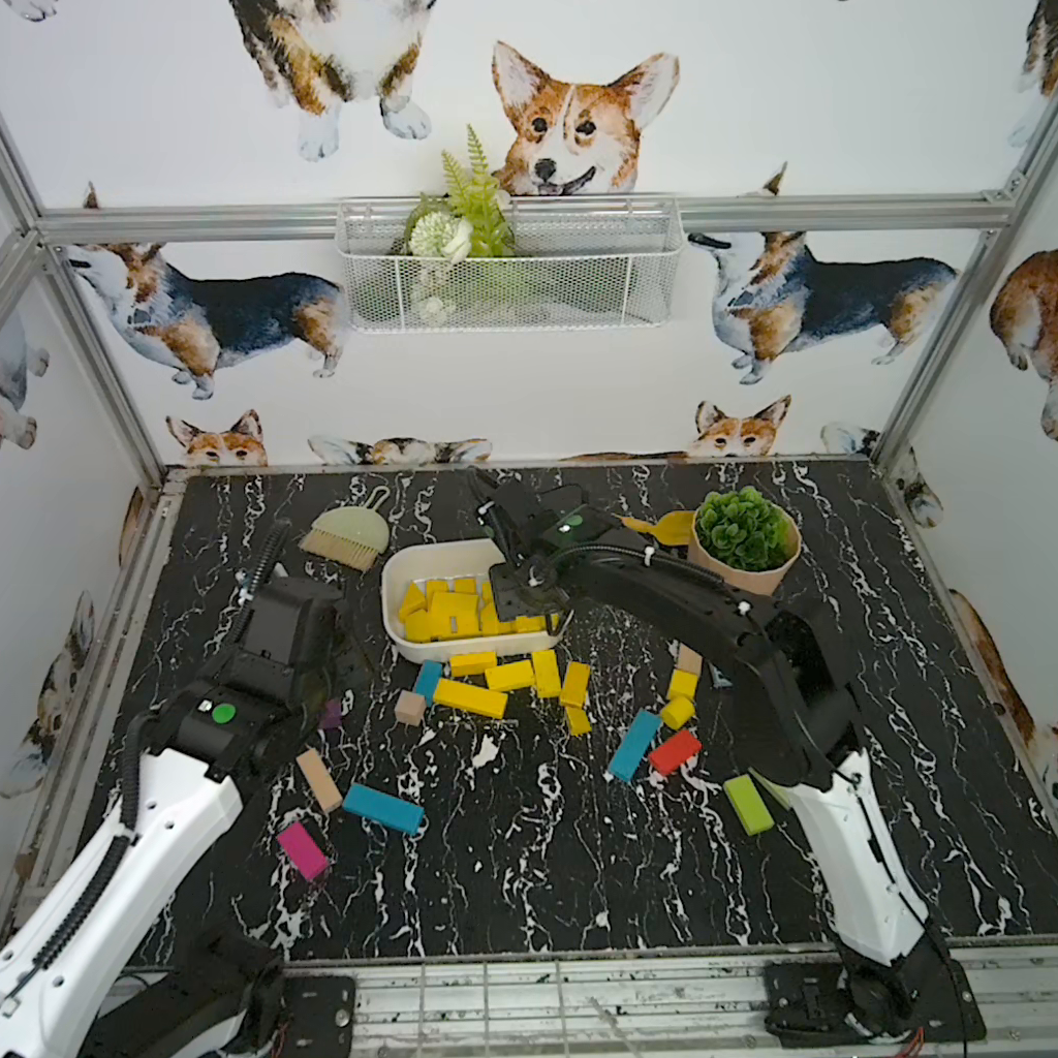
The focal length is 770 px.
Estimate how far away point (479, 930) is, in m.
0.807
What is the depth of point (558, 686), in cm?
97.9
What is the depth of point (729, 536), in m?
0.994
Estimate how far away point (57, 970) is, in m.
0.416
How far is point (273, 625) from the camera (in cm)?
57.1
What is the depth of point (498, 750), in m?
0.936
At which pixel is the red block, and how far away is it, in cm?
(670, 757), 92.5 cm
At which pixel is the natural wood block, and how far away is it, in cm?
(323, 786), 89.8 cm
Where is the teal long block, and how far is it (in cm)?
(390, 810), 88.0 cm
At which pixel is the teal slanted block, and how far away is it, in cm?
(632, 744), 92.9 cm
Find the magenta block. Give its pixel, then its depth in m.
(296, 841), 0.861 m
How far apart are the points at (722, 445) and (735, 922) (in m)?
0.731
